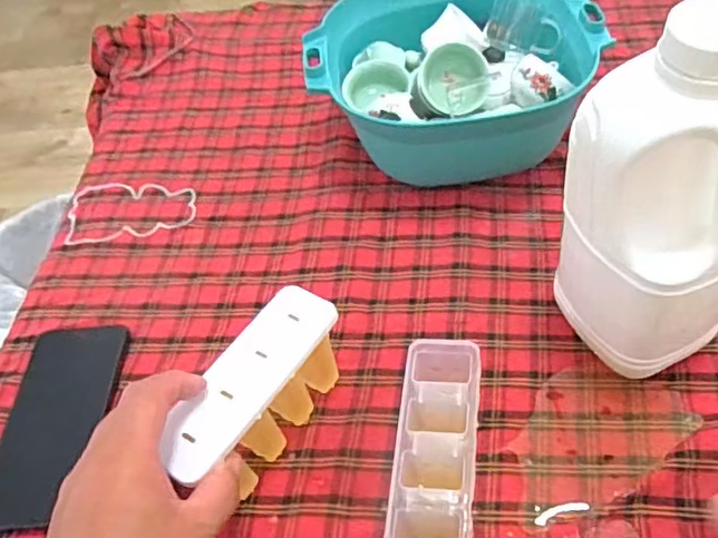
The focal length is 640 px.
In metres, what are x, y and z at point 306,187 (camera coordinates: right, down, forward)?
(-0.049, -0.080, 0.644)

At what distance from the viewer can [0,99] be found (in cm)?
171.8

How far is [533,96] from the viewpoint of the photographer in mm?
551

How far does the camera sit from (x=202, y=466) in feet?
1.28

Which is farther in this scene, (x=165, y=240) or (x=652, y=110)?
(x=165, y=240)

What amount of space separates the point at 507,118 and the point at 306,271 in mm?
223

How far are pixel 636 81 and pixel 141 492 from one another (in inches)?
13.19

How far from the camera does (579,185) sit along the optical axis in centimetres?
38.1

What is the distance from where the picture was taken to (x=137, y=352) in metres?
0.55

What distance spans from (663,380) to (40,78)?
5.773 feet

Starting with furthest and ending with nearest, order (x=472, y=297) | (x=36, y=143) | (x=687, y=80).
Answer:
(x=36, y=143) > (x=472, y=297) > (x=687, y=80)

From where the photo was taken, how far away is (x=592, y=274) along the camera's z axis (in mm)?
415

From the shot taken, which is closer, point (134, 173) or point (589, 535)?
point (589, 535)

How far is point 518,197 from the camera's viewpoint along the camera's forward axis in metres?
0.59

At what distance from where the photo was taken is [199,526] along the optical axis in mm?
357

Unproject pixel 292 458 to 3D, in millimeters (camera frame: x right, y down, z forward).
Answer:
(-47, 139, 471)

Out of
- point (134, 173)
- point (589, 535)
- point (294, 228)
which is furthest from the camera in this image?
point (134, 173)

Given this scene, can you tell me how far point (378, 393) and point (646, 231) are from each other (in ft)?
0.77

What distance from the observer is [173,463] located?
1.285 feet

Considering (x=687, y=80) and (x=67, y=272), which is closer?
(x=687, y=80)

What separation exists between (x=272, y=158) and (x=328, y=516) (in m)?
0.38

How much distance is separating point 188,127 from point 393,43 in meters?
0.25

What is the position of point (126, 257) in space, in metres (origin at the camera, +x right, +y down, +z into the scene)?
(-0.214, -0.009, 0.628)
